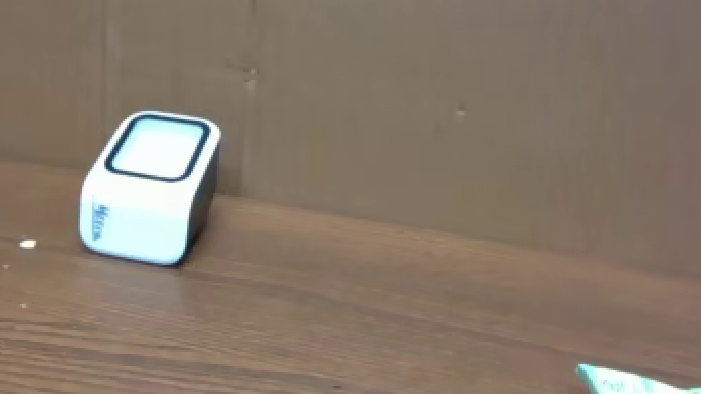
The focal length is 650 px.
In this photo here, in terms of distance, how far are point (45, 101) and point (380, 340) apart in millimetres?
440

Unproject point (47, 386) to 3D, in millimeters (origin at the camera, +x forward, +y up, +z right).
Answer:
(355, -111, -177)

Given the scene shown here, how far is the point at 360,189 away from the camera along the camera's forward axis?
64.5 centimetres

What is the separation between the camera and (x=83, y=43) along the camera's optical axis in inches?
24.64

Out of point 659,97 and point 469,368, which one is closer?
point 469,368

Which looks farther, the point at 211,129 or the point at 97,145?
the point at 97,145

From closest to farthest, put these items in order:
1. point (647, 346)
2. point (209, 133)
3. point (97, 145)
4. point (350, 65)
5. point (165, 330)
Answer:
point (165, 330)
point (647, 346)
point (209, 133)
point (350, 65)
point (97, 145)

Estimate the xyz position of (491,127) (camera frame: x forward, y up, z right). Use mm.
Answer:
(612, 62, 123)

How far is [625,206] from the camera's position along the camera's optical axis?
0.624 metres

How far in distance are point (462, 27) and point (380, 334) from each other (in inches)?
11.04

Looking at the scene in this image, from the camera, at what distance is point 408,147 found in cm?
62.6

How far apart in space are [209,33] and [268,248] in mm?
214

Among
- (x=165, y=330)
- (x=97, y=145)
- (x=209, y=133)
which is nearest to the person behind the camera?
(x=165, y=330)

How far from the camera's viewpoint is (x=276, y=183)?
2.141 ft

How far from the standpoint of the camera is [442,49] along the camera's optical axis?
593mm

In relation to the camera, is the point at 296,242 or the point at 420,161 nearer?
the point at 296,242

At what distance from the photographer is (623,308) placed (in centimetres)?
55.8

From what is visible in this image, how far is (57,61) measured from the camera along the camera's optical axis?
634mm

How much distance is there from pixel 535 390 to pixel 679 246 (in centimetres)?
27.5

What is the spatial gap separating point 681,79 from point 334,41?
289 millimetres

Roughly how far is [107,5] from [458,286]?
418mm

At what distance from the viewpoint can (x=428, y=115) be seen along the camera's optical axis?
61.4 cm

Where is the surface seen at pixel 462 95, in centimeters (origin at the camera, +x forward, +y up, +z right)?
(60.4, 9.0, 9.7)
